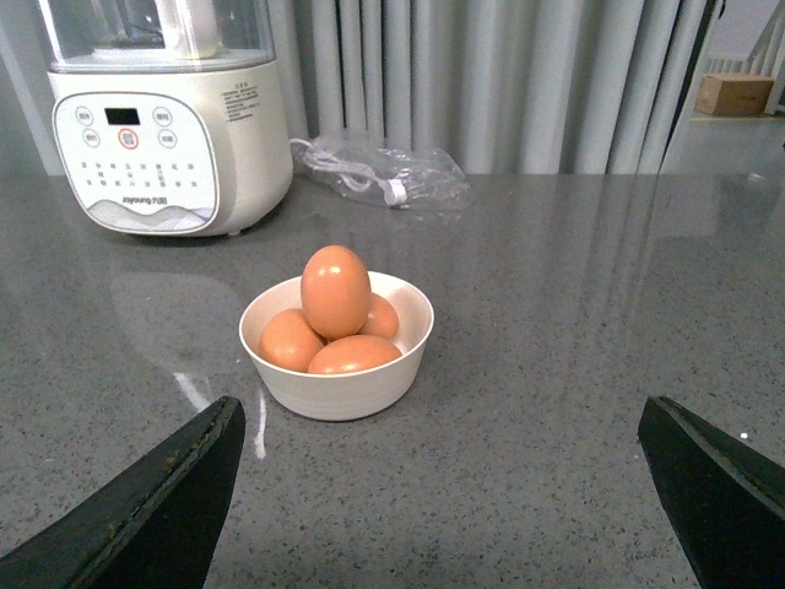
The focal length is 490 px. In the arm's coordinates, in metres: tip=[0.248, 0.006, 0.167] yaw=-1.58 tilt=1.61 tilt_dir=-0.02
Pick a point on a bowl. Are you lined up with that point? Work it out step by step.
Bowl: at (337, 395)
Spot straight below the gripper: below the picture
Offset right in the picture ~ -0.040 m
Offset up in the picture ~ 0.131 m
Picture right, in the arm's axes = (cos(yaw), sin(yaw)) = (cos(-1.58), sin(-1.58)) = (-0.009, -1.000)
Picture up, in the arm's axes = (-sin(yaw), cos(yaw)) = (1.000, -0.009)
Move = offset right * picture right + offset up * picture up = -0.040 * (-0.009, -1.000) + 0.131 * (1.000, -0.009) = (0.131, 0.039) m
Target = tip + move = (0.248, 0.006) + (0.131, 0.039) = (0.379, 0.045) m
Distance to move = sqrt(0.131**2 + 0.039**2) = 0.137 m
Lined up (within 0.02 m)? 0.137 >= 0.02, so no
